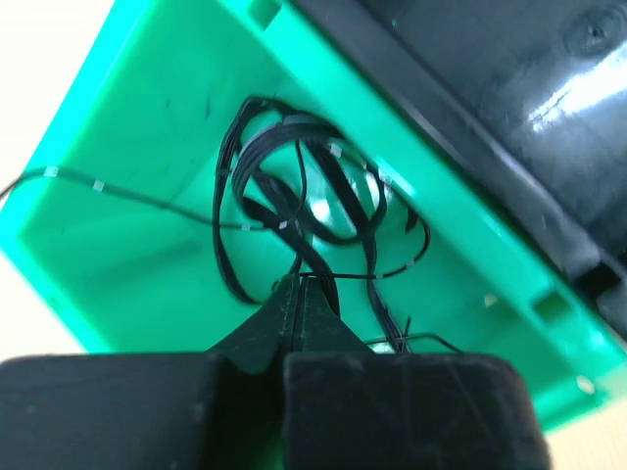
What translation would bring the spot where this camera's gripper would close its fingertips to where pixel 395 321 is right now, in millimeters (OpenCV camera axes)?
(41, 19, 19)

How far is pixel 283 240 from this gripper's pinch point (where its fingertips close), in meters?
0.03

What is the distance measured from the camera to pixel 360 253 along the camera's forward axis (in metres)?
0.17

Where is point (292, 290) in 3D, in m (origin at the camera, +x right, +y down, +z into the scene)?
(-0.008, 0.016, 0.123)

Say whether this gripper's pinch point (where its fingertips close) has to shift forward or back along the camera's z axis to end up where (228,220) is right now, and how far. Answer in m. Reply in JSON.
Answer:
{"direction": "forward", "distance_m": 0.033}

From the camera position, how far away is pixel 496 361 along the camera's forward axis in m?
0.03

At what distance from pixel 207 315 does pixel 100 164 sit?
74mm

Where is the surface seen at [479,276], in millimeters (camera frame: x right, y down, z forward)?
(65, 14, 153)

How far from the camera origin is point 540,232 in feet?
0.24

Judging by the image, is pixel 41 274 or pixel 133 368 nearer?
pixel 133 368

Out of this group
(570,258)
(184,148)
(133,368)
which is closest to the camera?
(133,368)

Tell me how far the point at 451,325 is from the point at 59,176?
0.503 feet

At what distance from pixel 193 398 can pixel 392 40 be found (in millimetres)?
73

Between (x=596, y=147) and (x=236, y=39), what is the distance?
126 mm

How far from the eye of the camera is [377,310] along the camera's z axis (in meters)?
0.17

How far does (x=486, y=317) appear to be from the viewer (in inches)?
6.12

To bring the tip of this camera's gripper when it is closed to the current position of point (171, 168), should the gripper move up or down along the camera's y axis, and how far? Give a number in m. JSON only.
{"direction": "up", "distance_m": 0.046}

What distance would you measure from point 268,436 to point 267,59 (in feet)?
0.43

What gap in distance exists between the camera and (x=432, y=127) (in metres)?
0.07

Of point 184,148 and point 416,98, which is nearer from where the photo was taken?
point 416,98

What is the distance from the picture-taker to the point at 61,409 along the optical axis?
0.103ft

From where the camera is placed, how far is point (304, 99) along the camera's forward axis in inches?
6.24

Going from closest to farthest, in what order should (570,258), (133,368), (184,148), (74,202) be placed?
(133,368)
(570,258)
(74,202)
(184,148)

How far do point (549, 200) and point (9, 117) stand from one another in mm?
275

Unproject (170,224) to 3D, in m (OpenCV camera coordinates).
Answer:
(-0.070, -0.008, 0.185)

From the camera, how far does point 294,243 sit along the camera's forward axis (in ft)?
0.57

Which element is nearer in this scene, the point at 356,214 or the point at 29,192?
the point at 29,192
